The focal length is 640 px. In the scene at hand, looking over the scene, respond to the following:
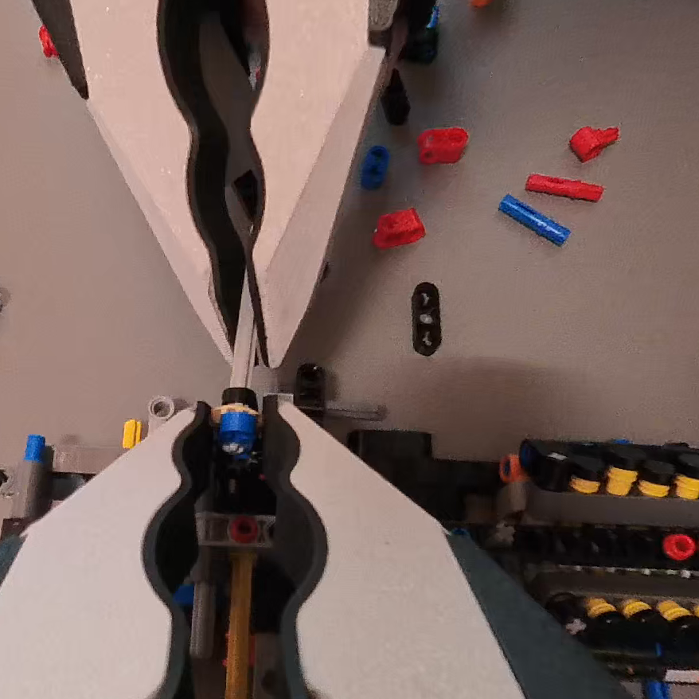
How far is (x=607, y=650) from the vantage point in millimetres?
143

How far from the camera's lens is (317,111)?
13.2 centimetres

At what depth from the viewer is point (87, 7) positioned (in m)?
0.136

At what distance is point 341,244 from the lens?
0.728ft

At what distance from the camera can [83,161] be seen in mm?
224

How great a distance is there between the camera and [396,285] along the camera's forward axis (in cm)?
21.7

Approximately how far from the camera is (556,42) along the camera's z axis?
27.9 cm
